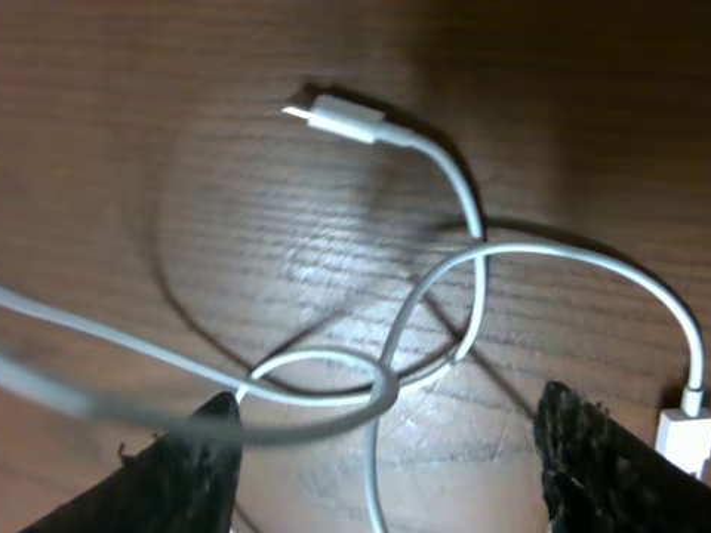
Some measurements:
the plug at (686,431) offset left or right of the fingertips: Right by 8.8 cm.
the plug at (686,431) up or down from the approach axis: Down.
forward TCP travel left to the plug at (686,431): 3.3 cm.
